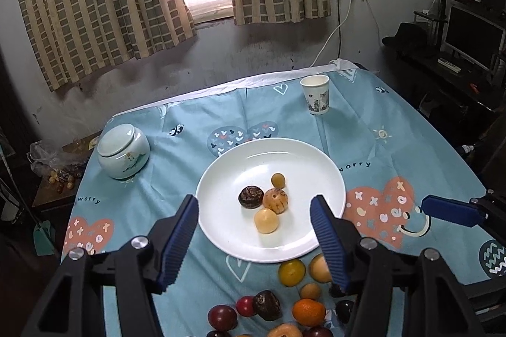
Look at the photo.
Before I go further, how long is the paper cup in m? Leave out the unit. 0.097
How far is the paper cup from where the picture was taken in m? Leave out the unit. 0.521
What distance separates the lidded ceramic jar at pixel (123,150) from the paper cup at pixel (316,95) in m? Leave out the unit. 0.461
